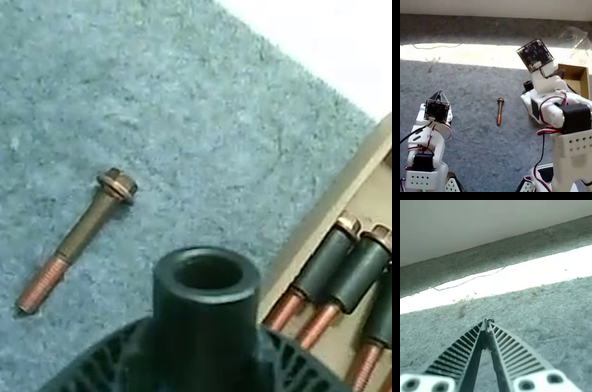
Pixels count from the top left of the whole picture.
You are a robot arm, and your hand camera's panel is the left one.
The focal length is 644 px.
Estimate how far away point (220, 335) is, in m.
0.11
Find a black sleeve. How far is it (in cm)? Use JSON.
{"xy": [199, 308], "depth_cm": 10.4}
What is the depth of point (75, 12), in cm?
31.8
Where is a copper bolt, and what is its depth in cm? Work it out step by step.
Position in the image: (75, 242)
Edge pixels: (36, 310), (125, 174)
Span in pixels = sqrt((125 - 36)^2 + (310 - 174)^2) = 163 px
Actual span: about 7.3 cm
Distance from the camera = focal length * actual span / span in pixels = 644 * 7.3 / 163 = 28.8 cm
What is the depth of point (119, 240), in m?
0.30
